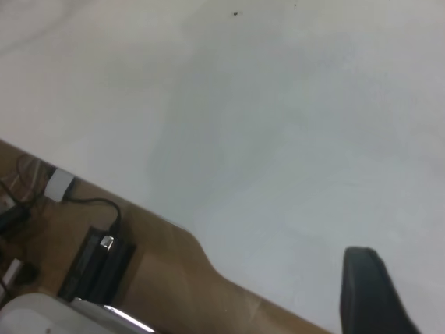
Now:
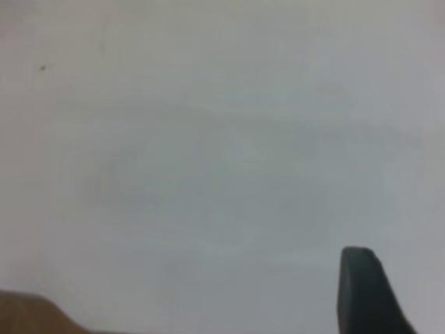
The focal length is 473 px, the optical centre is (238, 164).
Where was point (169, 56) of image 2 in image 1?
[360, 29]
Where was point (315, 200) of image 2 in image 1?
out of view
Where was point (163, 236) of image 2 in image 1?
[304, 218]
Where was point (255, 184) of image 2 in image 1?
[411, 195]
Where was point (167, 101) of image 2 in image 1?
[345, 79]
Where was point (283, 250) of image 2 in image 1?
[421, 272]
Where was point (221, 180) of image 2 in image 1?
[377, 180]
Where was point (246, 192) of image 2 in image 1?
[400, 200]
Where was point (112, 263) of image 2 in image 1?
[252, 228]
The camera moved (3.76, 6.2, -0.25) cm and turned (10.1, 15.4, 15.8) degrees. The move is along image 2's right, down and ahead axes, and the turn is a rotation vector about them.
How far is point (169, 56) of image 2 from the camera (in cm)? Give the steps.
In image 1: (360, 29)
Lens distortion: small
With the camera's turn undone = (360, 29) rotated by (-10.1, -15.4, -15.8) degrees = (202, 108)
Parallax in y = 108 − 56 = 52 px
Pixels from centre = 108 − 164 = -56 px
Depth = (focal length × move down − pixels from centre × move ahead) / parallax = (473 × 6.2 − (-56) × (-0.25)) / 52 = (2932.6 − 14) / 52 = 2918.6 / 52 = 56.1 cm
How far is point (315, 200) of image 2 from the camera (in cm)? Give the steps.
In image 1: out of view, so can't triangulate
Estimated depth ≈ 47.5 cm
